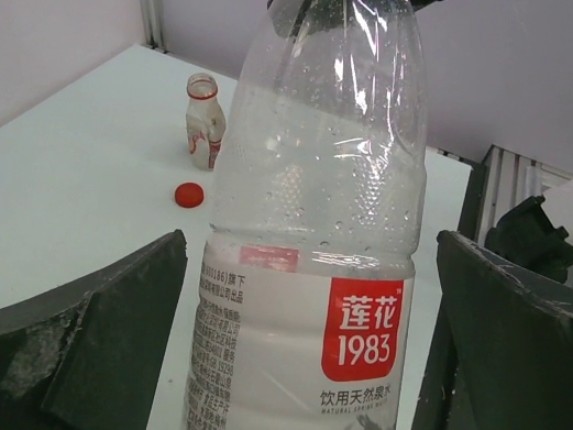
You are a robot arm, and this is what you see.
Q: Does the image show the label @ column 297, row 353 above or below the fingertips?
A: below
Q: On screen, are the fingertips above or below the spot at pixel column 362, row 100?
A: below
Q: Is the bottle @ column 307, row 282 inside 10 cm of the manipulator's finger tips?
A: yes
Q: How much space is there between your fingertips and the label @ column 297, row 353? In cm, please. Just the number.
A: 4.8
